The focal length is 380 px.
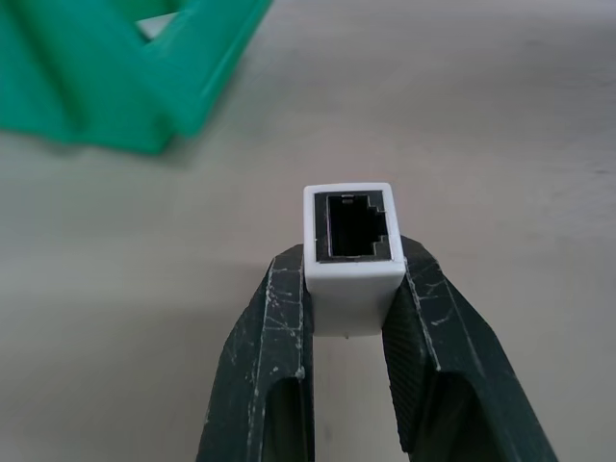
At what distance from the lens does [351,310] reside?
0.079 metres

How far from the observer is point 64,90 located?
4.96 inches

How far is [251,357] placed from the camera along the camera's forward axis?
6.0cm

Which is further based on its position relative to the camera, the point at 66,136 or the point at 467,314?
the point at 66,136

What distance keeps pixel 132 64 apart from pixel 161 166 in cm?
4.2

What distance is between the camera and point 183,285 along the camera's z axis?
11.0 cm

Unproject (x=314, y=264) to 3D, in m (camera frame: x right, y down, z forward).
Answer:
(0.001, 0.006, 0.071)

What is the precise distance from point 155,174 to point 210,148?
0.078ft

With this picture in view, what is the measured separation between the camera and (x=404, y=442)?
0.068 m

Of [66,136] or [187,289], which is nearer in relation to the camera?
[187,289]

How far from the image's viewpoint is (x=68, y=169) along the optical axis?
14.4 cm

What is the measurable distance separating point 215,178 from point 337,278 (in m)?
0.087

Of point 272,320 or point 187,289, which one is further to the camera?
point 187,289

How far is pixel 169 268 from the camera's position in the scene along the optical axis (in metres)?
0.116

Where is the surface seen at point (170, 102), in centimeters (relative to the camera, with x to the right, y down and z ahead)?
(-4.4, -4.2, 12.2)

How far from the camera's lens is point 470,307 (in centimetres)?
6.5

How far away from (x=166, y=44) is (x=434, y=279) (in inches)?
4.25
